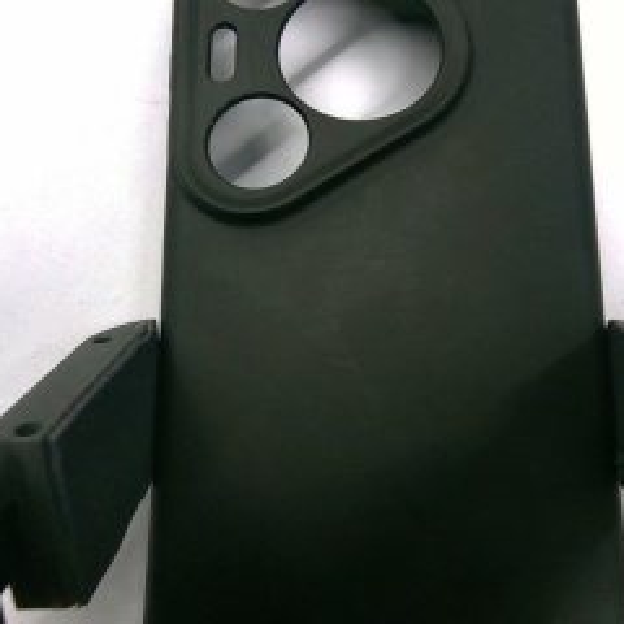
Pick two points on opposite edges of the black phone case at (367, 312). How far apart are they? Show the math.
Physical size ~ 6.7 cm
Edge pixels: (165, 312), (601, 312)
Apparent size = 601 - 165 = 436 px
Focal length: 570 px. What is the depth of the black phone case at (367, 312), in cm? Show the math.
Distance = focal length * physical size / apparent size = 570 * 6.7 / 436 = 8.8 cm
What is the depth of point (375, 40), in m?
0.10
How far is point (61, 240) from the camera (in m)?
0.11
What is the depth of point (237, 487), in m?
0.08
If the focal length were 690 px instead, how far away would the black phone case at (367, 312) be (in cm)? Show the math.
Distance = focal length * physical size / apparent size = 690 * 6.7 / 436 = 10.6 cm
